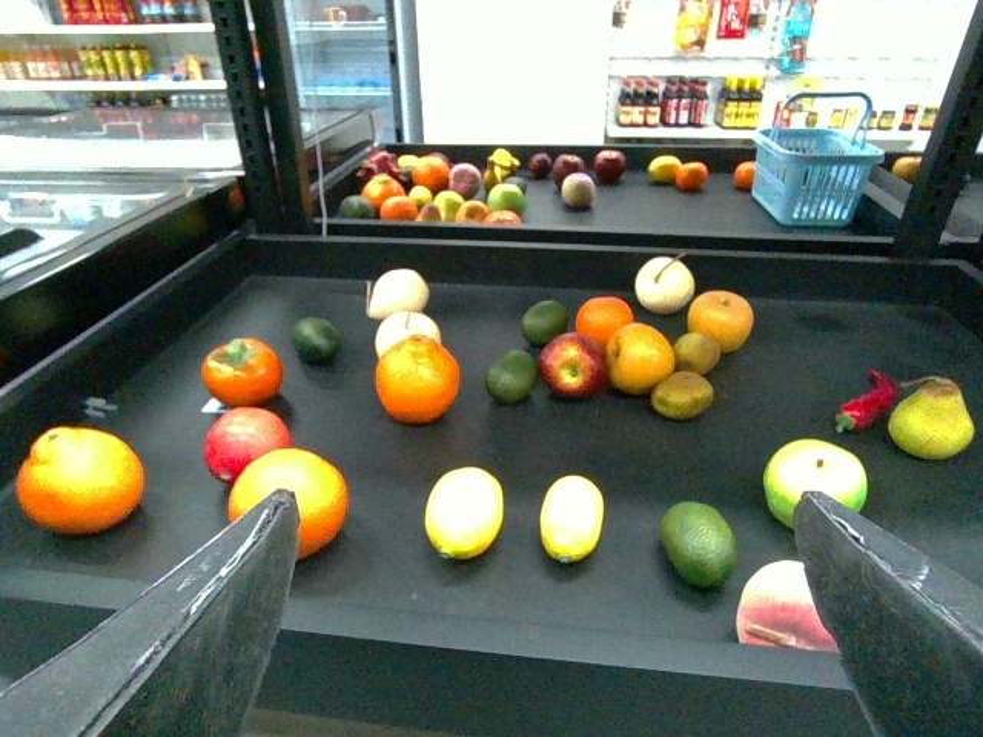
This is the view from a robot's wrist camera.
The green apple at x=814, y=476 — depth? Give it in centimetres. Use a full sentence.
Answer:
From where the picture was taken, the green apple at x=814, y=476 is about 54.3 cm away.
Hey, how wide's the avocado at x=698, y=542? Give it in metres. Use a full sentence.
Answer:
The width of the avocado at x=698, y=542 is 0.059 m.
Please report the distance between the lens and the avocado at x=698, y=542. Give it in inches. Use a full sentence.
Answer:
In camera coordinates, the avocado at x=698, y=542 has a depth of 19.5 in.
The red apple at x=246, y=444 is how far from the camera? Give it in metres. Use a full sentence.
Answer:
From the viewpoint of this photo, the red apple at x=246, y=444 is 0.591 m away.
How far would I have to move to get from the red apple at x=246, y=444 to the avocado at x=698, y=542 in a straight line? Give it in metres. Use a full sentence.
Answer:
Going straight from the red apple at x=246, y=444 to the avocado at x=698, y=542 covers 0.422 m.
